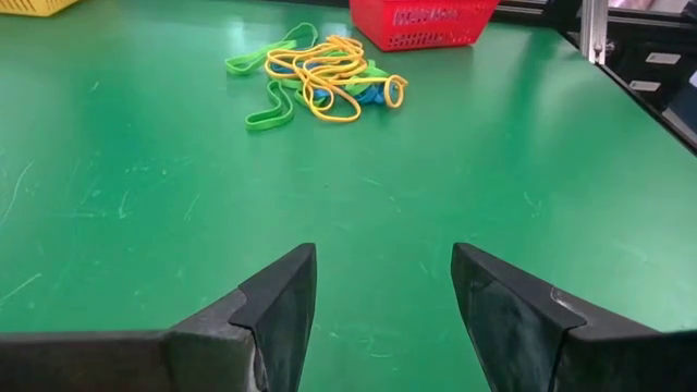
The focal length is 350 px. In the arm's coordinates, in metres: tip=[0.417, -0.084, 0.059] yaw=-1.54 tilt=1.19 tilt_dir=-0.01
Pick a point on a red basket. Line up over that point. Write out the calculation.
Red basket: at (405, 25)
Where the gripper would land: (361, 350)
Error right in the image ≈ 0.046 m
Error up in the image ≈ 0.325 m
Image right, in the arm's axes = (cos(yaw), sin(yaw)) = (cos(-1.54), sin(-1.54)) = (0.031, -1.000)
Image up, in the arm's axes = (-sin(yaw), cos(yaw)) = (1.000, 0.031)
Move = error right × image right + error up × image up = 0.046 × (0.031, -1.000) + 0.325 × (1.000, 0.031) = (0.326, -0.036) m
New position = tip + move = (0.417, -0.084) + (0.326, -0.036) = (0.743, -0.120) m
Distance to move = √(0.326² + (-0.036)²) = 0.328 m
Lined up to begin with (within 0.02 m)? 0.328 ≥ 0.02, so no
